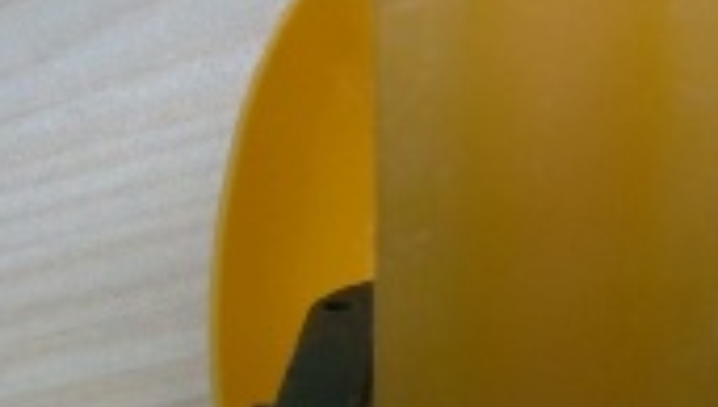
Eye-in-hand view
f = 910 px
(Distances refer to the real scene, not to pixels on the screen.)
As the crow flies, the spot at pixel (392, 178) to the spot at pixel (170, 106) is 13 cm.
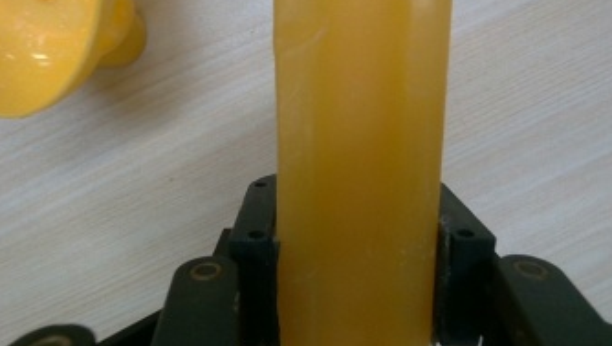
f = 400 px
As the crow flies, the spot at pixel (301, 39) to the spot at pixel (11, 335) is 20 cm.
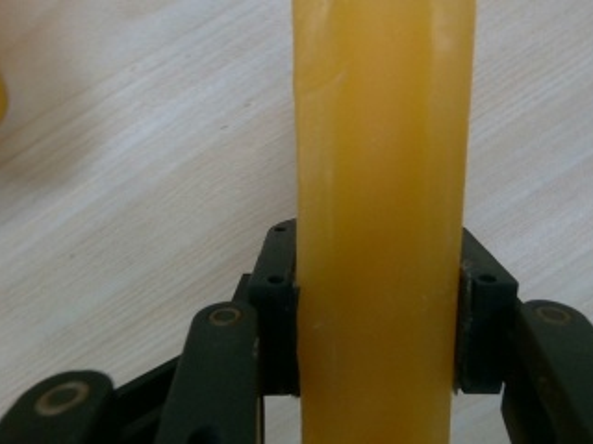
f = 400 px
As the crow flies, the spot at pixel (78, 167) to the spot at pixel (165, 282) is 5 cm.
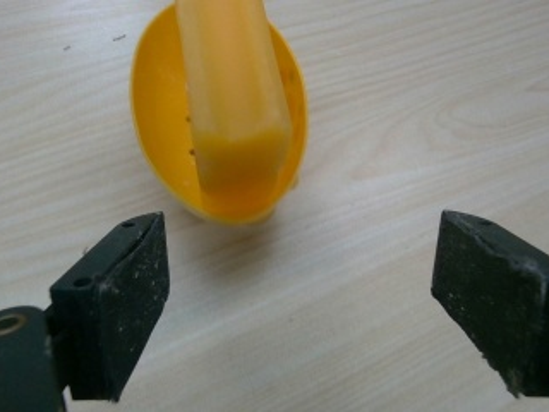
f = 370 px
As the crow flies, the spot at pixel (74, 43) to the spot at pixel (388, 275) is 24 cm.
